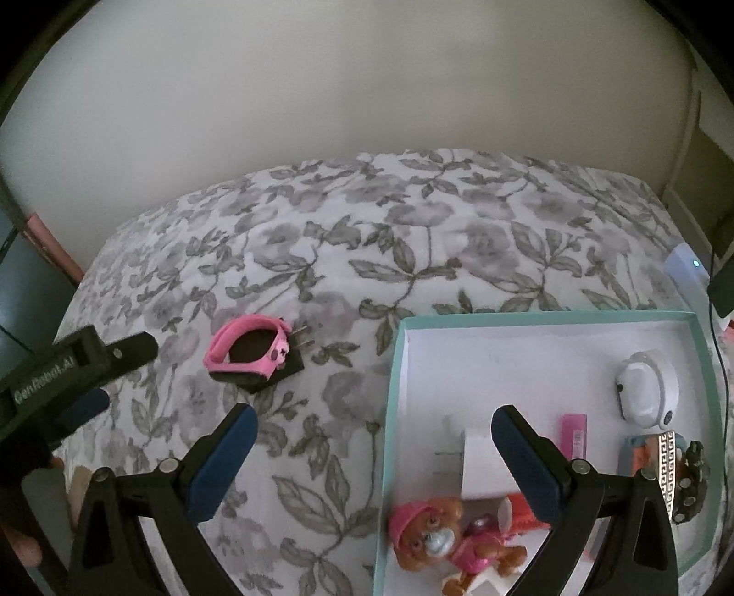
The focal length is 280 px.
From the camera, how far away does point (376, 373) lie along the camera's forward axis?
0.673ft

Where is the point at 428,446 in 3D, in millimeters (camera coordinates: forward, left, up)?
(169, -37, -80)

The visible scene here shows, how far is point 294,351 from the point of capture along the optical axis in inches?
8.50

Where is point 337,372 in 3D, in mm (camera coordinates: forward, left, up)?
(211, 26, -37)

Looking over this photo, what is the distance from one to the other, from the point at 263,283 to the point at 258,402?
123 mm

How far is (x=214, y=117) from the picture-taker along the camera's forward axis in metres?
0.357

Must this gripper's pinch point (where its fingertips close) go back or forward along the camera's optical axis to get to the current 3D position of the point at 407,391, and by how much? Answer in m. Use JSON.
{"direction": "forward", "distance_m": 0.062}

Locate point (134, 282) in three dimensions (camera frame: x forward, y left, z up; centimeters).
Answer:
(35.5, 40.8, 7.0)

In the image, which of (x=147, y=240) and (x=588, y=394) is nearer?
(x=588, y=394)

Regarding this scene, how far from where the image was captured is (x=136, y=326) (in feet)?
0.919

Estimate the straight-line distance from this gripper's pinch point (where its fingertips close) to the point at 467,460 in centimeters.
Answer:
6.5

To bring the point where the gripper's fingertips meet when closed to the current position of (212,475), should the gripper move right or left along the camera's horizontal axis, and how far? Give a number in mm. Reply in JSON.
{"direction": "left", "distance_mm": 51}

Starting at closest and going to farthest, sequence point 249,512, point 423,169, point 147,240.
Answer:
point 249,512
point 423,169
point 147,240

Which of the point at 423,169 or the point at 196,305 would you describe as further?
the point at 423,169

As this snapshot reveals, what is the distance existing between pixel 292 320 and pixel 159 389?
17.4 centimetres

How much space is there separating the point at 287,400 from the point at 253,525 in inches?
4.22

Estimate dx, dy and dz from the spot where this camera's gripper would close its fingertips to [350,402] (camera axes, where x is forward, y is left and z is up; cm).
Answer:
(6.9, 1.7, -2.1)

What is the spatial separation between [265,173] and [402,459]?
465 millimetres

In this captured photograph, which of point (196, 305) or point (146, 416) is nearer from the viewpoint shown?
point (146, 416)

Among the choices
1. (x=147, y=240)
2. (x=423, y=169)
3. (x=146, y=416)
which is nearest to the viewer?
(x=146, y=416)

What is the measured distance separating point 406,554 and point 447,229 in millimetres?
267

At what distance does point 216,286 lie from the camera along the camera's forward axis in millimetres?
288

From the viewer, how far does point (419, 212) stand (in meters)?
0.281

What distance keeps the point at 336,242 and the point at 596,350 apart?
0.853 feet

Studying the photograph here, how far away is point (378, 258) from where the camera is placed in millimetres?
256

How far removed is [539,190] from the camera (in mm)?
273

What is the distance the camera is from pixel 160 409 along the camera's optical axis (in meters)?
0.222
